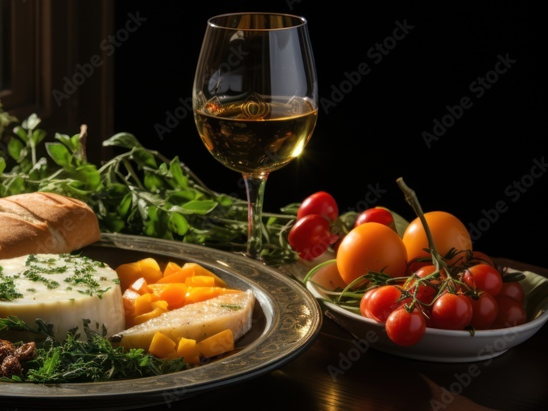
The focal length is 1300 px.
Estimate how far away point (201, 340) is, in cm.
83.1
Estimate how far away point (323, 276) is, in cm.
93.1
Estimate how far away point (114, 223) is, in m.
1.072
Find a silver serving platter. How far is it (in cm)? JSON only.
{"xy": [245, 363], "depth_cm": 77.0}
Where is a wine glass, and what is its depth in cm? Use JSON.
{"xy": [255, 100], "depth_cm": 88.4}
